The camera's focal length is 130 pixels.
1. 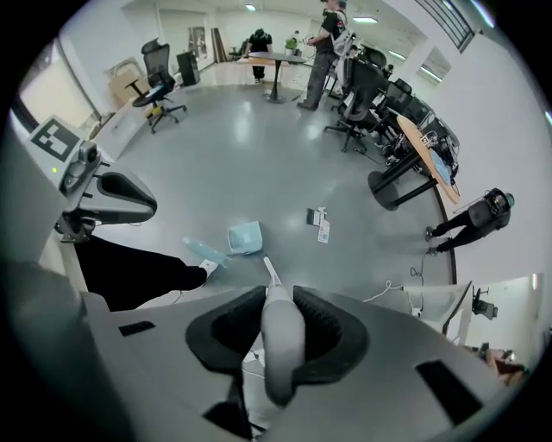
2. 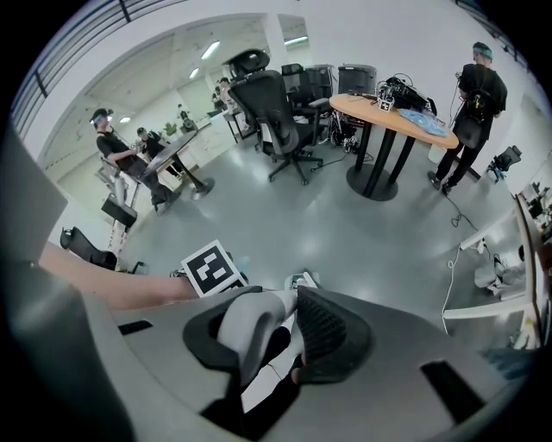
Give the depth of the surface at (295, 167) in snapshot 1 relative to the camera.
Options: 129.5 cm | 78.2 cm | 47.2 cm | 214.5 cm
129.5 cm
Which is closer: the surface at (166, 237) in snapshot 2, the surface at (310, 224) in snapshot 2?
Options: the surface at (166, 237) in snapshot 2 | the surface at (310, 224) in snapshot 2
the surface at (310, 224) in snapshot 2
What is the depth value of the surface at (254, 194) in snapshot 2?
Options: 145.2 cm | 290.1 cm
145.2 cm
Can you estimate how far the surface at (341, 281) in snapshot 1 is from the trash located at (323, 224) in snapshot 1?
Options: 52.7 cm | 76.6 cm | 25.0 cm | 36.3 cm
52.7 cm
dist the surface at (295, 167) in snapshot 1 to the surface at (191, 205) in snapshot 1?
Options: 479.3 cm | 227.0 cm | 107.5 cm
107.5 cm
